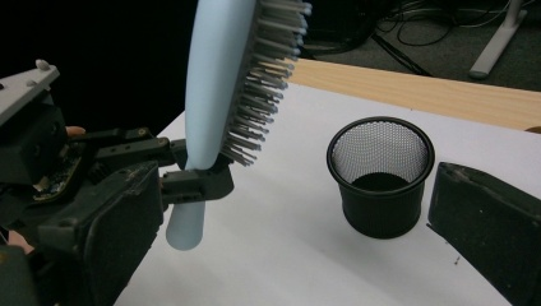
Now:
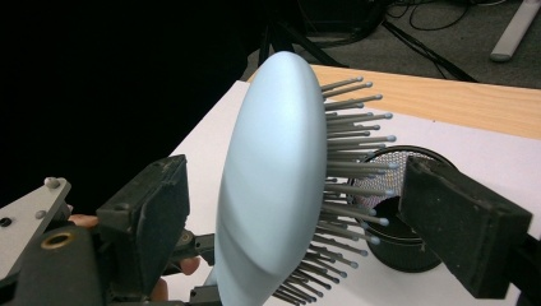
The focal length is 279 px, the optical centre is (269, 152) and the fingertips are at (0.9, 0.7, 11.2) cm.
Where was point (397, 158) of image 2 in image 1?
[379, 130]
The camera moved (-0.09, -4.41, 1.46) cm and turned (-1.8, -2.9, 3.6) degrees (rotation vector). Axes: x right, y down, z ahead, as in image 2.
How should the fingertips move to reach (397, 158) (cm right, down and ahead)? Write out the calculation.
Same point in image 1: (379, 130)
Lens distortion: small
Corrected for the turn = (379, 130) rotated by (1.8, 2.9, -3.6) degrees = (394, 113)
Disparity in y = 113 − 158 = -45 px
Pixels from centre = 113 − 152 = -39 px
Depth = (focal length × move down − pixels from centre × move ahead) ÷ disparity = (279 × (-4.41) − (-39) × 1.46) ÷ (-45) = (-1230.39 − (-56.94)) ÷ (-45) = -1173.45 ÷ (-45) = 26.1 cm
Right of the camera = (x − centre x) × depth ÷ focal length = (397 − 269) × 26.1 ÷ 279 = 12.0 cm
Down from the camera = (y − centre y) × depth ÷ focal length = (158 − 152) × 26.1 ÷ 279 = 0.6 cm
Offset = (right, down, depth) − fingertips = (12.0, 0.6, 26.1) − (0.9, 0.7, 11.2) = (11.1, -0.1, 14.9) cm
Would the fingertips close on that exact spot? no
